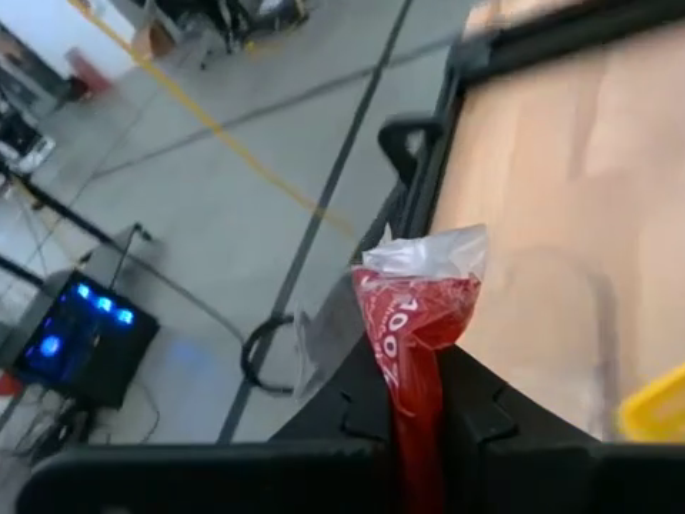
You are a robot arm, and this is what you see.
How far into the scene is the red snack packet at 415,329, counting from the camera? (in m) Digits only.

0.07

I'm trying to tell which is farther from the camera, the spot at 10,23 or the spot at 327,154.

spot at 10,23

Quick one: depth of the spot at 170,413? (in m) Digits only.

1.81

Okay, the spot at 80,179 versus the spot at 250,214: which one's closer to the camera?

spot at 250,214

How much distance separates the camera from the spot at 575,26? (in m) Digits only.

0.42

Checking: how far is the spot at 243,417 from my camera right now? (in m) Digits only.

1.57

